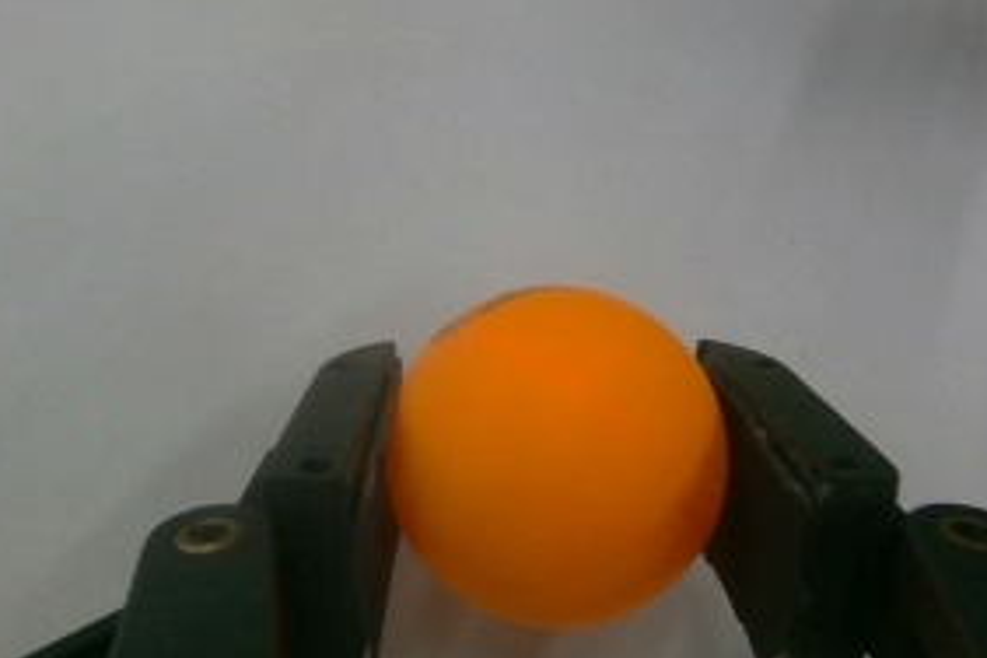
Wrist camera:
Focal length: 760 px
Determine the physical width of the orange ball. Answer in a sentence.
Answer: That'd be about 3.6 centimeters.
